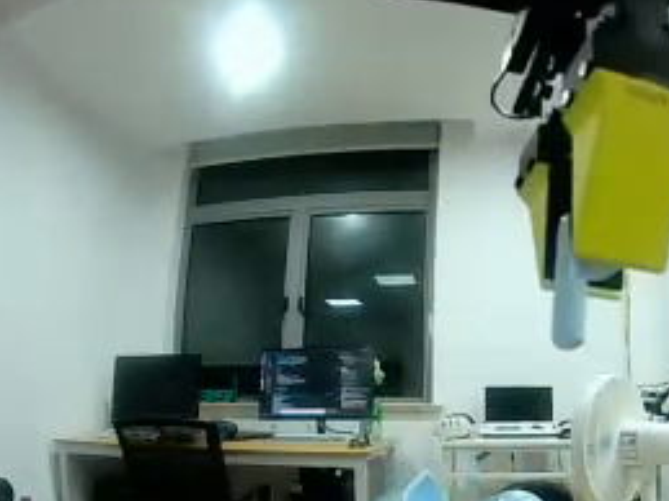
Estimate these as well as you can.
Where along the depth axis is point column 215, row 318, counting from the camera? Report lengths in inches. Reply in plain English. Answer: Relative to the camera, point column 215, row 318 sits at a depth of 123.3 in.
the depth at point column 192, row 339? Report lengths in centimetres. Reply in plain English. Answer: Point column 192, row 339 sits 313.8 cm from the camera.
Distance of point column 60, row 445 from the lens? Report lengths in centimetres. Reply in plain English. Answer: The camera is separated from point column 60, row 445 by 221.4 cm.
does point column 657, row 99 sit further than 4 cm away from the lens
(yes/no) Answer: yes
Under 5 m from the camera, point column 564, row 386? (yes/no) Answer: yes
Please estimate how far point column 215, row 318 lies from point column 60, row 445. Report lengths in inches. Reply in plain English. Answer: The real-world distance between point column 215, row 318 and point column 60, row 445 is approximately 46.8 in.
